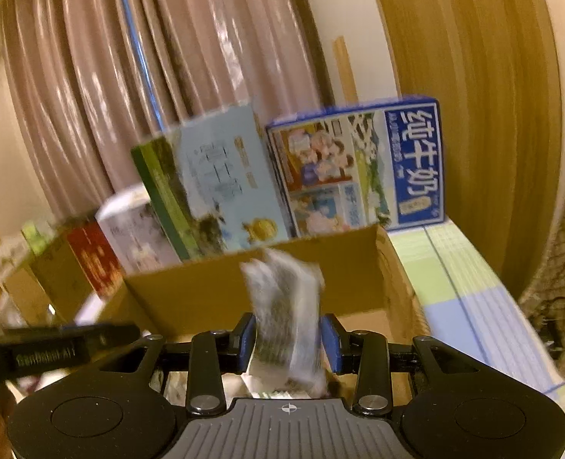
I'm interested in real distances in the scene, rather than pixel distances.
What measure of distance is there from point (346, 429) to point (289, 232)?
440 mm

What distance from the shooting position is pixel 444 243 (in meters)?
0.42

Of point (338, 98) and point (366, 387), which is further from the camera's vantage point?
point (338, 98)

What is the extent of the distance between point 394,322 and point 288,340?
0.688 ft

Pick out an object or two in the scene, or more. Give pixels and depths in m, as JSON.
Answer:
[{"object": "open cardboard box", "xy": [198, 293], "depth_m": 0.343}, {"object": "green milk carton", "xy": [213, 185], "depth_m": 0.433}, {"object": "blue milk carton", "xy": [358, 166], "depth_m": 0.445}]

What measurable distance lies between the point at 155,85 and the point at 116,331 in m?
1.32

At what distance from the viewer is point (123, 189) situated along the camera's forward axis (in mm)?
1410

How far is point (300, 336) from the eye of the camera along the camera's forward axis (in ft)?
0.41

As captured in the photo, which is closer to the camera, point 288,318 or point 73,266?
point 288,318

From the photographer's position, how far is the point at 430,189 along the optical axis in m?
0.44

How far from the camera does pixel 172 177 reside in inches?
16.66

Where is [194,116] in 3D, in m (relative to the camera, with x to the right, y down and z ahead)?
(-0.426, -0.552, 1.275)

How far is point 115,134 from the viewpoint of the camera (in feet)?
4.20

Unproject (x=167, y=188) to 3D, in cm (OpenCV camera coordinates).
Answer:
(-18.4, -6.8, 43.2)

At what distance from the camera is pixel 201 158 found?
0.41 m

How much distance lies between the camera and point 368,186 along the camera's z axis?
1.511ft

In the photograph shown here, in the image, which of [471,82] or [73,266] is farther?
[73,266]

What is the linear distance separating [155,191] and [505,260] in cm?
87.9
